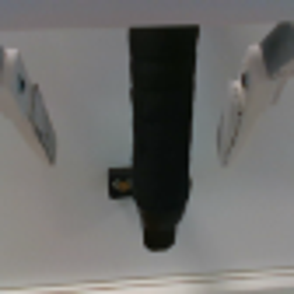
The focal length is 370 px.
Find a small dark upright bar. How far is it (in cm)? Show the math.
Location: (162, 131)
Opposite edges: (134, 138), (190, 138)
Apparent span = 190 - 134 = 56 px
Actual span ≈ 2.7 cm
Depth = focal length * actual span / apparent span = 370 * 2.7 / 56 = 17.8 cm
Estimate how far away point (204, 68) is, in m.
0.26
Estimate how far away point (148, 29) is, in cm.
15.4
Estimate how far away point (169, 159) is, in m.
0.18
